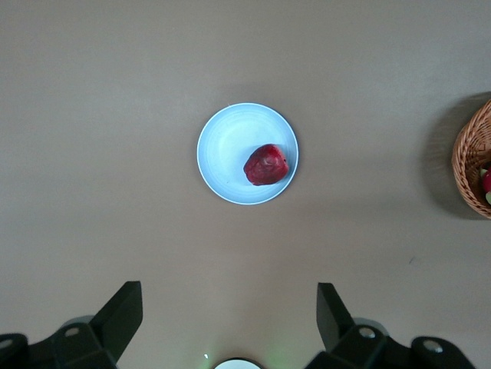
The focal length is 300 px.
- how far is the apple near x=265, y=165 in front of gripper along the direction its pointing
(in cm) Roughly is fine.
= 38
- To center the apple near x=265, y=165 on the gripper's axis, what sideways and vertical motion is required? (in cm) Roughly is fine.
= 4 to the right and 7 up
